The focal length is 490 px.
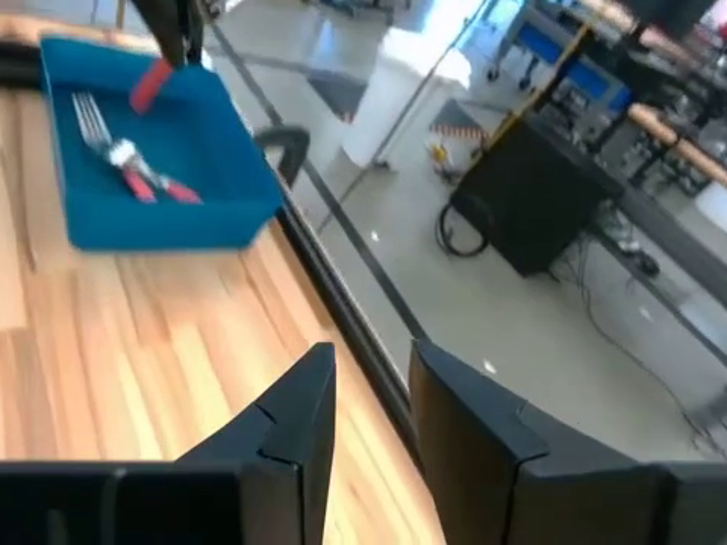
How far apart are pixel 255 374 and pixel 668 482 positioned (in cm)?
37.8

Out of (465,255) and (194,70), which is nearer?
(194,70)

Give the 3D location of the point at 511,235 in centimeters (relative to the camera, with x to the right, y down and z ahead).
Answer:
(71.2, -17.9, 243.5)

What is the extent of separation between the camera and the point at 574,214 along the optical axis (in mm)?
2258

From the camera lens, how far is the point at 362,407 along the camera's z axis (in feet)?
1.380

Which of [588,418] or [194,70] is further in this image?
[588,418]

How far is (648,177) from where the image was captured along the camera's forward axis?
260.8 cm

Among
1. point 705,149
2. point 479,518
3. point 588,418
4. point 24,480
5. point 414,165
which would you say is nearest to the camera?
point 24,480

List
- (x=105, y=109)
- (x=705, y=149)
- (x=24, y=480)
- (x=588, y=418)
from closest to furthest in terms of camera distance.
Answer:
(x=24, y=480) < (x=105, y=109) < (x=588, y=418) < (x=705, y=149)

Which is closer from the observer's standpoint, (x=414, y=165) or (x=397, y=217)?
(x=397, y=217)

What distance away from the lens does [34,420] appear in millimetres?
294

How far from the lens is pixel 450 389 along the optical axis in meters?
0.082

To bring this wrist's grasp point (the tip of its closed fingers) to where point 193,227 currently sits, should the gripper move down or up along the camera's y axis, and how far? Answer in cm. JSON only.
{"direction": "up", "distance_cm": 5.9}

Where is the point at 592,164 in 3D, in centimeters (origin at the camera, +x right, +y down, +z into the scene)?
(102.1, -48.3, 225.7)

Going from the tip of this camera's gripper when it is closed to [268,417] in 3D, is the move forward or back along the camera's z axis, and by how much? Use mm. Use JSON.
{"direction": "back", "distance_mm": 42}

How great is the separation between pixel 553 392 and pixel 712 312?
1322 millimetres

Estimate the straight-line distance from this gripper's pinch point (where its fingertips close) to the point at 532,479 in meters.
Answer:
0.054

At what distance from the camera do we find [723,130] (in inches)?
93.20

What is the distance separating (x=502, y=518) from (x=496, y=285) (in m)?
2.302

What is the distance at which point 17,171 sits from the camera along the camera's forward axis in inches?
16.58

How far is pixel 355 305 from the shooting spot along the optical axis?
482mm

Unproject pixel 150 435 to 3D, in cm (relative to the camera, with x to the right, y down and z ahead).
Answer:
(-14.4, 11.0, 32.1)

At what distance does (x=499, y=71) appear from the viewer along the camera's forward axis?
4.523 metres

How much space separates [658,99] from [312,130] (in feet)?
5.572

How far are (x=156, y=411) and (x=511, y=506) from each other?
1.065 feet

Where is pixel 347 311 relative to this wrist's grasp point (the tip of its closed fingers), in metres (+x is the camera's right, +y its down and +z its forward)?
(-0.019, 0.018, 0.365)

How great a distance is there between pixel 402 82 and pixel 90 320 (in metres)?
2.161
